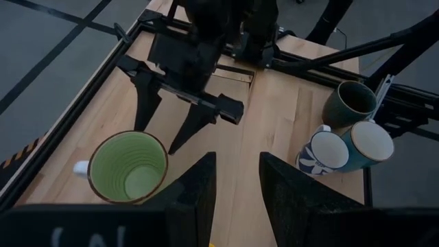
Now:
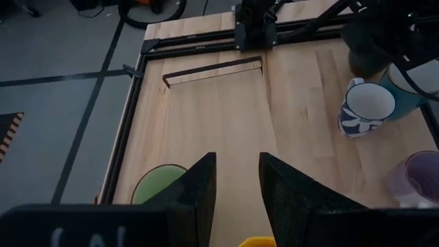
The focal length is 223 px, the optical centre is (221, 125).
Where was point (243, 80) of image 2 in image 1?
[228, 87]
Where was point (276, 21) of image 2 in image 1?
[276, 47]
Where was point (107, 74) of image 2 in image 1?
[90, 25]
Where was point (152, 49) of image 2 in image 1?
[151, 21]
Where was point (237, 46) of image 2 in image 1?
[233, 54]
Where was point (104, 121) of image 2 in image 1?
[68, 70]
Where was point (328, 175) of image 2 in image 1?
hidden
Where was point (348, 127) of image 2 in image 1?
[303, 165]
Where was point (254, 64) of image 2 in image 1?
[242, 76]
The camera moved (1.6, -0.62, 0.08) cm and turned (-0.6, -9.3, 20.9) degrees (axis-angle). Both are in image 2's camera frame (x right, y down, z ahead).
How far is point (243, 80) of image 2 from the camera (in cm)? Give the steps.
In image 1: (228, 87)
Lens distortion: small
With the camera's turn undone = (228, 87) rotated by (0.6, 9.3, -20.9) degrees = (249, 78)
Shift in x = 249 - 243 = 6 px, too small to triangulate
Depth ~ 62.8 cm
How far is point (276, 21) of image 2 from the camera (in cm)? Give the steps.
In image 1: (276, 47)
Lens distortion: small
With the camera's turn undone = (276, 47) rotated by (0.6, 9.3, -20.9) degrees = (282, 19)
Shift in x = 282 - 276 = 6 px, too small to triangulate
Depth ~ 70.5 cm
